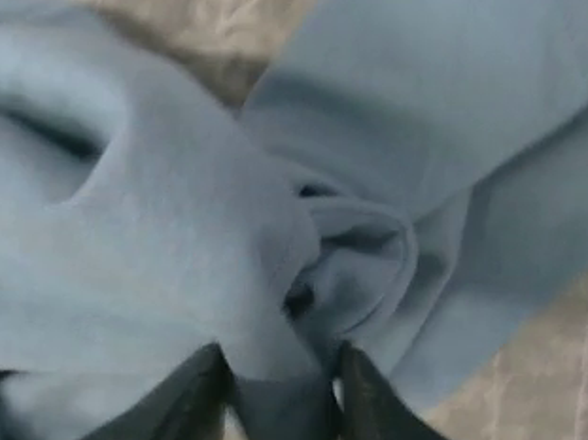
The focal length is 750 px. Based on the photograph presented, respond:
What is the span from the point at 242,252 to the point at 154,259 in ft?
0.054

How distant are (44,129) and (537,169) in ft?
0.369

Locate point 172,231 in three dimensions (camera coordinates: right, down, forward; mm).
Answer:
(-22, 2, 135)

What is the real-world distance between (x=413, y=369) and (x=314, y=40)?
3.58 inches

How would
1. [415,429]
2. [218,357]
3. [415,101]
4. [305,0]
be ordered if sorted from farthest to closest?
[305,0] > [415,101] > [218,357] > [415,429]

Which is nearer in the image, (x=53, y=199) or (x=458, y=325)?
(x=53, y=199)

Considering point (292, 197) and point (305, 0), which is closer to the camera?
point (292, 197)

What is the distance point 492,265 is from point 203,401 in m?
0.100

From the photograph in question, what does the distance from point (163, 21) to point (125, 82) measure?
6.3 centimetres

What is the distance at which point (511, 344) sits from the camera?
0.201 m

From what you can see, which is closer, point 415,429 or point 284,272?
point 415,429

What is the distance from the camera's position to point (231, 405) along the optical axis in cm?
14.0

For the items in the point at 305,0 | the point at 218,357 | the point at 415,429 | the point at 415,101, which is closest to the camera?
the point at 415,429

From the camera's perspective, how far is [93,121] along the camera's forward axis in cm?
15.1

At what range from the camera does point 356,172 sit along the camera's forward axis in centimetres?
17.3

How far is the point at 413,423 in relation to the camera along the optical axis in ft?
0.324

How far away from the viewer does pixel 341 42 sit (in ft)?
0.569

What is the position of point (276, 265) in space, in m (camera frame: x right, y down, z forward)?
(-0.003, 0.009, 0.142)

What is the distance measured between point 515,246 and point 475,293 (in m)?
0.016

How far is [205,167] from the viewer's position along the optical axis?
13.9cm

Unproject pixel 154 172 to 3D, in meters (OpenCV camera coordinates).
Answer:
(-0.025, -0.008, 0.136)

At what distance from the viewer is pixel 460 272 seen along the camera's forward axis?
189mm

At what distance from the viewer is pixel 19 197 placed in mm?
147
